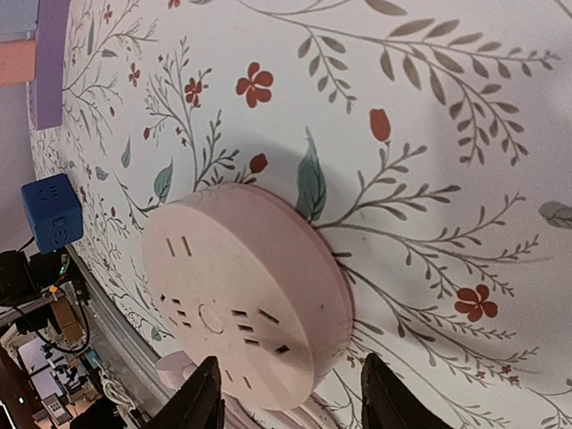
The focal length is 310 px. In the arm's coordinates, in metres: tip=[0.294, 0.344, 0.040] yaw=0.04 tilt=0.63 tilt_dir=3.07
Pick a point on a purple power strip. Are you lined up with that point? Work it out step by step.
Purple power strip: at (46, 88)
Where the gripper would land, going straight down: (295, 366)
Error right in the image: about -0.299 m
Error up in the image: about 0.125 m
Image right, in the arm's axes = (cos(yaw), sin(yaw)) = (cos(0.04), sin(0.04)) = (0.999, 0.040)
Image up, in the arm's axes = (-sin(yaw), cos(yaw)) = (-0.040, 0.999)
Move = error right * image right + error up * image up = -0.299 * (0.999, 0.040) + 0.125 * (-0.040, 0.999) = (-0.304, 0.113) m
New position = tip + move = (0.294, 0.344) + (-0.304, 0.113) = (-0.010, 0.457) m
Distance to move = sqrt((-0.304)^2 + 0.113^2) = 0.324 m
Lined up (within 0.02 m)? 0.324 >= 0.02, so no
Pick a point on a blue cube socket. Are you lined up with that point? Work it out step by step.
Blue cube socket: at (52, 206)
Where the gripper would land, going straight down: (295, 366)
Error right in the image: about -0.306 m
Error up in the image: about 0.003 m
Image right, in the arm's axes = (cos(yaw), sin(yaw)) = (cos(0.04), sin(0.04)) = (0.999, 0.040)
Image up, in the arm's axes = (-sin(yaw), cos(yaw)) = (-0.040, 0.999)
Move = error right * image right + error up * image up = -0.306 * (0.999, 0.040) + 0.003 * (-0.040, 0.999) = (-0.306, -0.009) m
New position = tip + move = (0.294, 0.344) + (-0.306, -0.009) = (-0.012, 0.335) m
Distance to move = sqrt((-0.306)^2 + (-0.009)^2) = 0.306 m
Lined up (within 0.02 m)? 0.306 >= 0.02, so no
